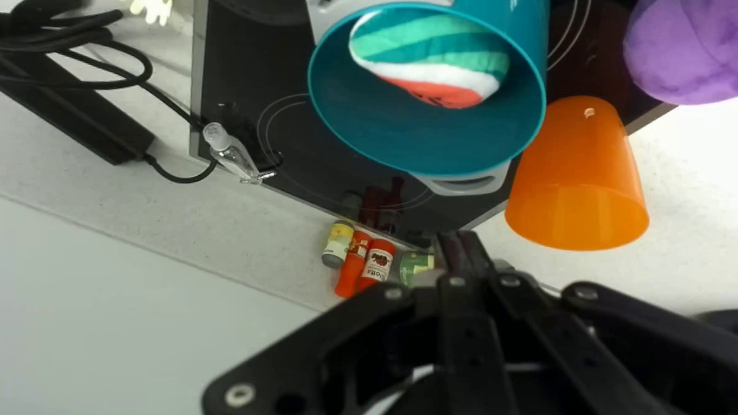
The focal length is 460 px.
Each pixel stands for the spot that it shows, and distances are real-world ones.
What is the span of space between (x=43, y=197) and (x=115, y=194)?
0.067 meters

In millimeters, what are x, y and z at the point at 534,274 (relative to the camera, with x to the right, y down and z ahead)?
(195, 79, 541)

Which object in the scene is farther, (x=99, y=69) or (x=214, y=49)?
(x=99, y=69)

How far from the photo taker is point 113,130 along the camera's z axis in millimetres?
452

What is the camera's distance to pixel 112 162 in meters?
0.503

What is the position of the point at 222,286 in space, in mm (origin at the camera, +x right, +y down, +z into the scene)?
(-164, 89, 517)

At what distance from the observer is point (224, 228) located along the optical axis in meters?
0.537

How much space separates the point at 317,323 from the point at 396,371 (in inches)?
1.15

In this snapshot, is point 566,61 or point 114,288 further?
point 114,288

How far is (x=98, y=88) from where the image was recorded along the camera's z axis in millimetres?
338

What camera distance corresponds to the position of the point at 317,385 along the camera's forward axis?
0.306 ft

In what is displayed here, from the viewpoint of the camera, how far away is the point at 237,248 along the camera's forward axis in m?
0.534

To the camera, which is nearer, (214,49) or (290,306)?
(214,49)

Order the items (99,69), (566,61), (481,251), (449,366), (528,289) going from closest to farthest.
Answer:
1. (449,366)
2. (528,289)
3. (481,251)
4. (566,61)
5. (99,69)

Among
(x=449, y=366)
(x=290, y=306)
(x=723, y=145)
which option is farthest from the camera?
(x=290, y=306)

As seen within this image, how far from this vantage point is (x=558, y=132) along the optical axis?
274 mm

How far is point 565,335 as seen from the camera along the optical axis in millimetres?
97

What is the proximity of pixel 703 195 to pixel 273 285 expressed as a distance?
0.421 m

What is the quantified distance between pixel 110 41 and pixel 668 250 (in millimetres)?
516

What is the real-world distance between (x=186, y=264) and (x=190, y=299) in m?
0.040

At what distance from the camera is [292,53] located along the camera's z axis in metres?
0.326

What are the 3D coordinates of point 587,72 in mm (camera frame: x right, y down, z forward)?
(131, -81, 275)

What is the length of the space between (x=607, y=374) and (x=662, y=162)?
0.304 m
